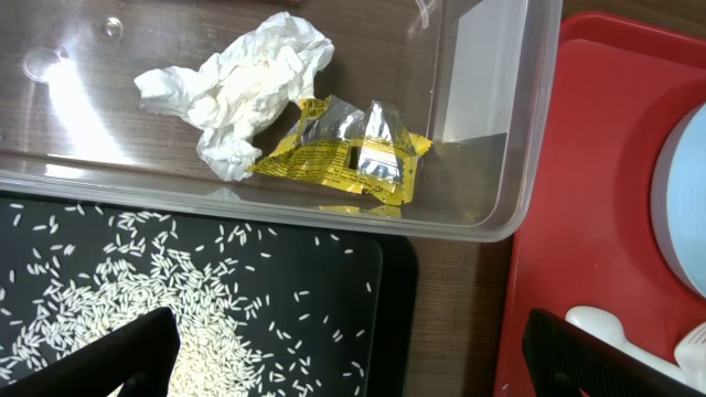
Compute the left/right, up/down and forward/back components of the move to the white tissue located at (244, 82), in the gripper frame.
left 2 inches; up 2 inches; forward 5 inches
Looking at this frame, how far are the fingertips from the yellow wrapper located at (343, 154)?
4 inches
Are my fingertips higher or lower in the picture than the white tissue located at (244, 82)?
lower
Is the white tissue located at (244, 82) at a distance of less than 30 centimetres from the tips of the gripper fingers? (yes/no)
yes
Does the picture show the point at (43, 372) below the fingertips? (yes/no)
yes
